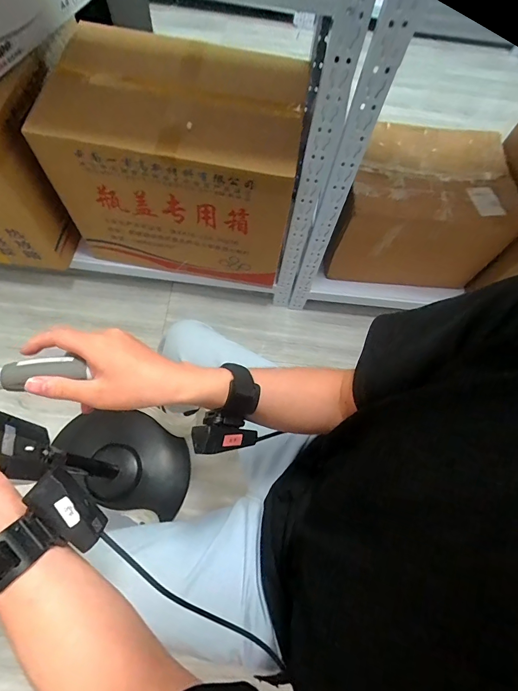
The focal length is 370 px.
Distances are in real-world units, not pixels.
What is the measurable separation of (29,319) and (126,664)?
1.235m

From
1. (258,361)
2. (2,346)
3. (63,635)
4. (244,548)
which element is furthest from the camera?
(2,346)

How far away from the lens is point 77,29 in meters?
1.054

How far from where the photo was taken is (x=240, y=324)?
1.300m

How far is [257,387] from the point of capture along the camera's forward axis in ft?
1.286

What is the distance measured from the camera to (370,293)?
118.8 cm

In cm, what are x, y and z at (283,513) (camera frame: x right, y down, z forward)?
(3.5, 23.6, 52.1)

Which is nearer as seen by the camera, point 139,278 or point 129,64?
point 129,64

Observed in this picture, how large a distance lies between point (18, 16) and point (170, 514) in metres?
1.318

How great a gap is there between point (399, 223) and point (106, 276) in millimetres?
987

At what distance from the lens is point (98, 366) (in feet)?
1.092

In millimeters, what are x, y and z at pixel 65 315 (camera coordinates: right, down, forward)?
(-664, -103, 1274)

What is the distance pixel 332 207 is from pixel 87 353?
2.302 feet

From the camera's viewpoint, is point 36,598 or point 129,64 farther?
point 129,64

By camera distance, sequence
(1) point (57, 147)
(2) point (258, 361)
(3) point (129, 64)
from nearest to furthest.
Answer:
1. (2) point (258, 361)
2. (1) point (57, 147)
3. (3) point (129, 64)

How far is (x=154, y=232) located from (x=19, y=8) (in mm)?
552

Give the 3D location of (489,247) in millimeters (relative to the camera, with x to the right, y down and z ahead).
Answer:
(649, -276, 1045)

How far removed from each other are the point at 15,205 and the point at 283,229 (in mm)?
695

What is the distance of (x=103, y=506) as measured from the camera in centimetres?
98.5

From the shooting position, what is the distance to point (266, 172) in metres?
0.815

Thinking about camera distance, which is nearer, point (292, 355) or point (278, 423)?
point (278, 423)

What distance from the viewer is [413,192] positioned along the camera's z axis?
0.891 meters

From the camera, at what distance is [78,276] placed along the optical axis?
135.9cm
